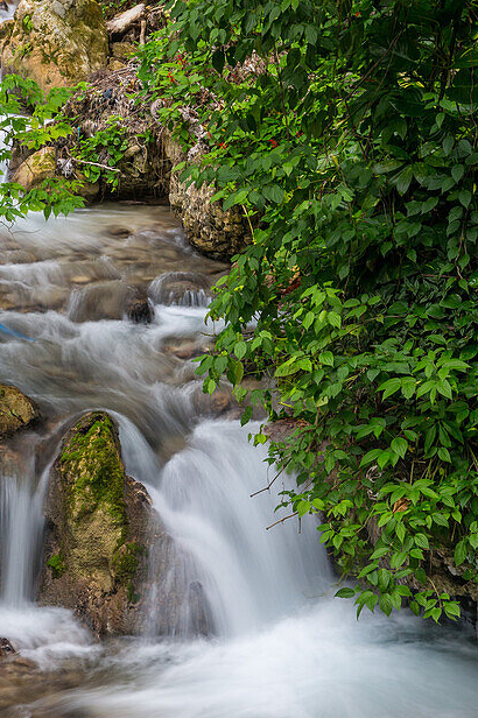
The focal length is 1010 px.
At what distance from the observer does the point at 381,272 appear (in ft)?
13.1

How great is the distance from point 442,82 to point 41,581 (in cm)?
326

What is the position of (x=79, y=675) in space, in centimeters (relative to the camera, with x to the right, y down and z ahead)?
(-74, 146, 480)

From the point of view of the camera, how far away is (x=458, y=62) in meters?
3.61

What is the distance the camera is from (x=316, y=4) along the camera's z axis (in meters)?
3.49

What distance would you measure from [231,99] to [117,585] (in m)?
2.58

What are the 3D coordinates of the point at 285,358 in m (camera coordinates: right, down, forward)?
(0.20, -0.01, 4.37)

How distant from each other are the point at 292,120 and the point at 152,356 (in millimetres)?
2779

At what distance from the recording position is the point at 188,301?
7.23 metres

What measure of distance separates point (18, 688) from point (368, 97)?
301 centimetres

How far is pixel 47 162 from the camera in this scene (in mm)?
8583

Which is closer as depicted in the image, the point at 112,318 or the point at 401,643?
the point at 401,643

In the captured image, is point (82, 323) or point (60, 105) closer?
point (60, 105)

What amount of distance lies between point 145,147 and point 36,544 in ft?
14.7

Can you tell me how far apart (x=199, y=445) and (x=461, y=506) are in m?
2.43

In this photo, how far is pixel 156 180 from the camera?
29.5 ft

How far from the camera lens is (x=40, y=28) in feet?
31.3

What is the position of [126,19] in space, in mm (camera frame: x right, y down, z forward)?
(-1148, -3486, 10081)

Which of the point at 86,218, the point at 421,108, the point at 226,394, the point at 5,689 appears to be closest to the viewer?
the point at 421,108

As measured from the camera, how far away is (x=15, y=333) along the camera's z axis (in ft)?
21.7

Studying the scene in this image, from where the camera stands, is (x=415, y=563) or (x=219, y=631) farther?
(x=219, y=631)

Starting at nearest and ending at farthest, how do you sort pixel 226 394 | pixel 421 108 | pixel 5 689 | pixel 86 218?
pixel 421 108 < pixel 5 689 < pixel 226 394 < pixel 86 218

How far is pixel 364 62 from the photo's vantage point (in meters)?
3.75
